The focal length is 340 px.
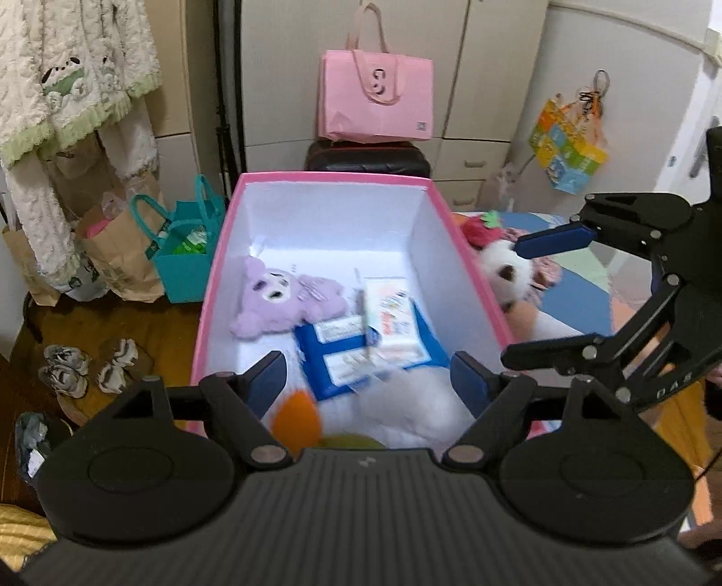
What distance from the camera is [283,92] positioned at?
33.14 inches

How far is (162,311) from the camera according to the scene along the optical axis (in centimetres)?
102.8

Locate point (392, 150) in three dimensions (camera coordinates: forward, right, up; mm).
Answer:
(924, 82, 371)

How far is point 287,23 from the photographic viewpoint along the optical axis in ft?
2.27

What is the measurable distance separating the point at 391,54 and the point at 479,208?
0.80 metres

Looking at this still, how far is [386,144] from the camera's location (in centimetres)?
95.1

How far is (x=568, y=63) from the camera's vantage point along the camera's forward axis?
0.82 meters

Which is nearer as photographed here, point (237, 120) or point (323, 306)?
point (323, 306)

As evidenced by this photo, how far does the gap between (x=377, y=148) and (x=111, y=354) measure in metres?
1.08

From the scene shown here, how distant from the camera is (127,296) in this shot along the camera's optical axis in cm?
84.7

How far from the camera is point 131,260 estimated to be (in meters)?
0.79

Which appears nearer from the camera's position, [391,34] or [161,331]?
[391,34]

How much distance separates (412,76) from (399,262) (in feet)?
2.29

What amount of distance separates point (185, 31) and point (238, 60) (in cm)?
38.0

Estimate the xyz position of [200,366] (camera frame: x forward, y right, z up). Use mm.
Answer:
(175, -95, -51)

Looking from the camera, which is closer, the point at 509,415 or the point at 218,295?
the point at 509,415

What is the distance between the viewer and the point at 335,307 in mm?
315
